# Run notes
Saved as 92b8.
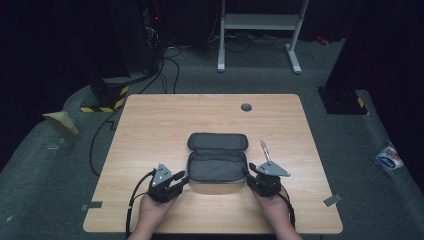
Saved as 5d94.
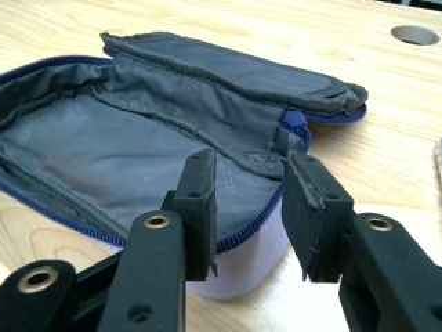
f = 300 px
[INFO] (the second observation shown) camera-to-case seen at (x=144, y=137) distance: 21 cm
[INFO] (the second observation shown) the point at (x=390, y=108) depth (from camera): 24 cm
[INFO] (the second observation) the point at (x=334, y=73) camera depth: 28 cm
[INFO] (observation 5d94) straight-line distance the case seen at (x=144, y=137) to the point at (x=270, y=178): 9 cm
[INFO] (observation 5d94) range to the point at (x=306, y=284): 15 cm
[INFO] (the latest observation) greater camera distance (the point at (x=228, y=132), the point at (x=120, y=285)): the point at (x=228, y=132)
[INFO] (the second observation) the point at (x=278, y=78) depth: 22 cm
